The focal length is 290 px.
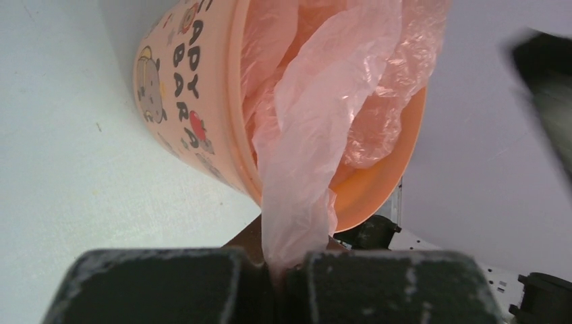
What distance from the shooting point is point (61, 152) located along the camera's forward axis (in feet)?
0.983

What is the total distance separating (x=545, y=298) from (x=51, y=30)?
0.675 m

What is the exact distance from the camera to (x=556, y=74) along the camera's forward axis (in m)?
0.141

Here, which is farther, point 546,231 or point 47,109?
point 546,231

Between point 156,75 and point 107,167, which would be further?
point 107,167

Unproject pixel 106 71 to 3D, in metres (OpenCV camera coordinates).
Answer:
(-0.198, -0.100, 0.314)

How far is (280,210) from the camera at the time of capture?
0.274ft

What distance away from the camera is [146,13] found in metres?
0.331

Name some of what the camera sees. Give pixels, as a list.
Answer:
- bag (303, 162)

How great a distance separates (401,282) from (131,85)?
37.4 cm

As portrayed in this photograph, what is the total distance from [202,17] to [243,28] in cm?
5.6

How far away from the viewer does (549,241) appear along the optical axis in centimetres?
63.8

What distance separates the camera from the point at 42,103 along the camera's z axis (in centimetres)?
28.3

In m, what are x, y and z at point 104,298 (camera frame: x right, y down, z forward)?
(-0.019, 0.014, 0.030)

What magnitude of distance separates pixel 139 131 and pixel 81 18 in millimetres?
126

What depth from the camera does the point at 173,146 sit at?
0.933 ft

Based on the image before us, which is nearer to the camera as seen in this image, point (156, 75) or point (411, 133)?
point (156, 75)

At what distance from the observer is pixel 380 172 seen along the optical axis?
0.285 meters
